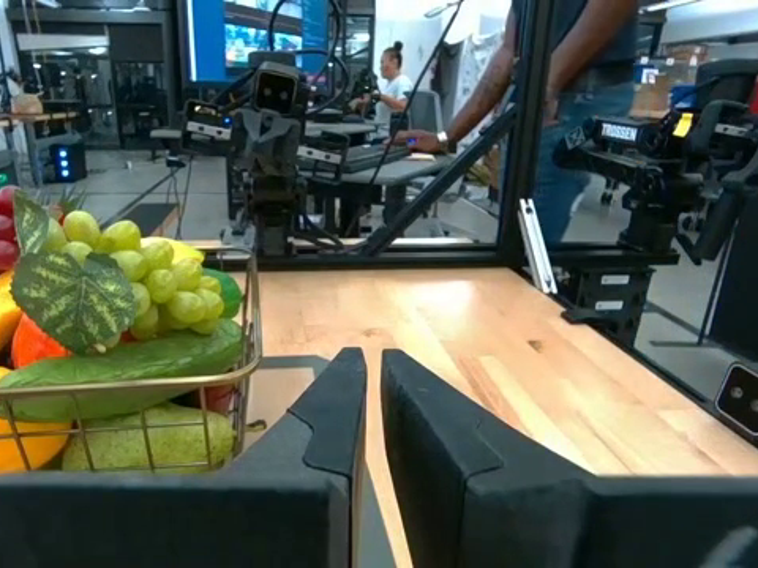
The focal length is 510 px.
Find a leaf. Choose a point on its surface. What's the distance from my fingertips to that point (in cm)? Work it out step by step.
Where the fingertips would meet: at (368, 378), depth: about 11.0 cm
Leaf: at (76, 298), depth: about 25.6 cm
Forward = object depth - fingertip depth = 25.6 - 11.0 = 14.6 cm
Right of the fingertips: about -13.3 cm
Down from the fingertips: about -1.4 cm
Straight-line distance = sqrt(forward^2 + right^2 + down^2) = sqrt(14.6^2 + (-13.3)^2 + (-1.4)^2) = 19.8 cm
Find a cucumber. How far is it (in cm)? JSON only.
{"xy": [185, 354], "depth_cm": 30.4}
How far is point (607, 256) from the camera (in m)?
0.814
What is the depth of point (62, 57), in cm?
485.5
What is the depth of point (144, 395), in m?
0.251
